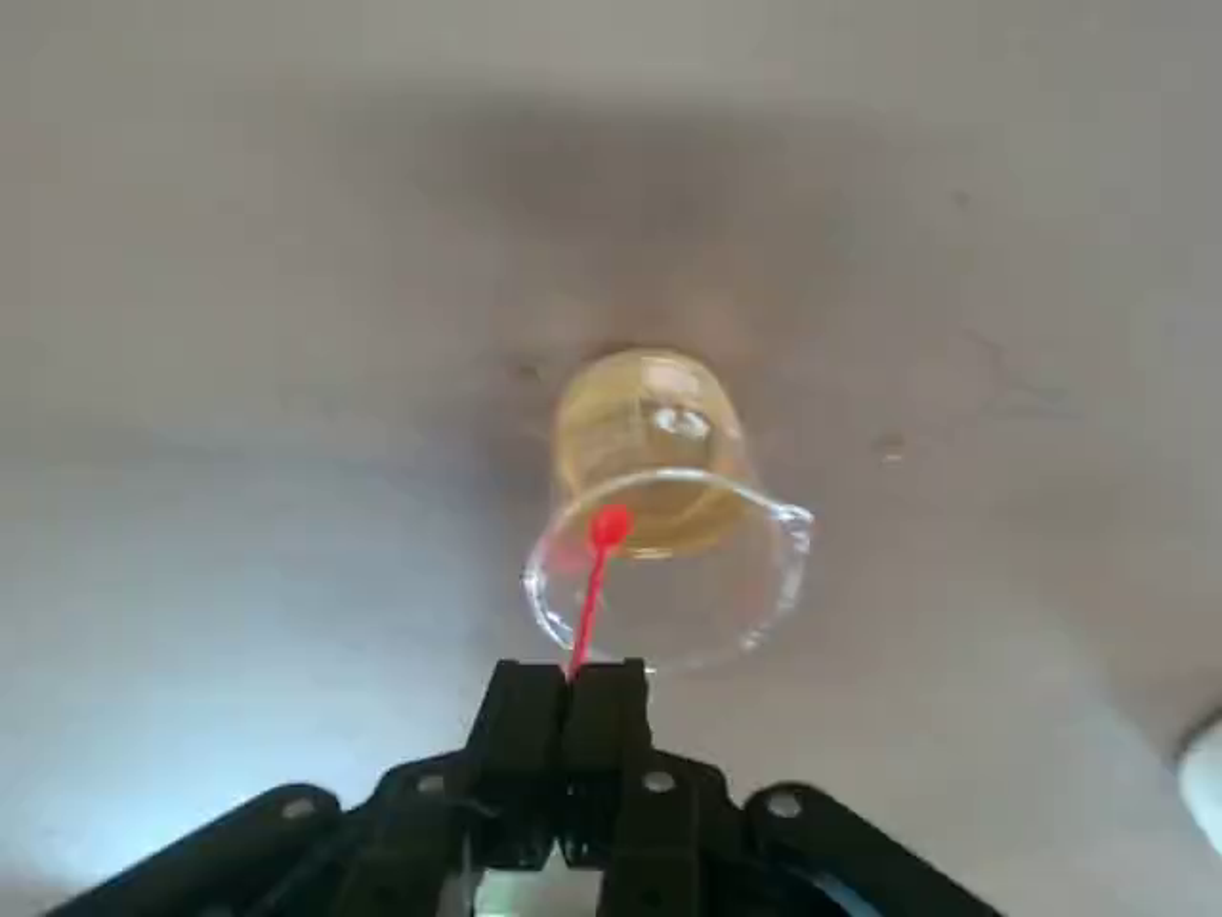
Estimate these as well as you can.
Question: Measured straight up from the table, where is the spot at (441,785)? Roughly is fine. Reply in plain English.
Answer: It's 19 centimeters up.

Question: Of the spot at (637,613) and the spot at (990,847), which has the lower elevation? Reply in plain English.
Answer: The spot at (990,847) is lower.

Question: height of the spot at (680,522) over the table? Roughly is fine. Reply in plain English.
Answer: It's 3 centimeters up.

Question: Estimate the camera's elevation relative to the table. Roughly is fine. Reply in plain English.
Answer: The camera is at 26 centimeters.

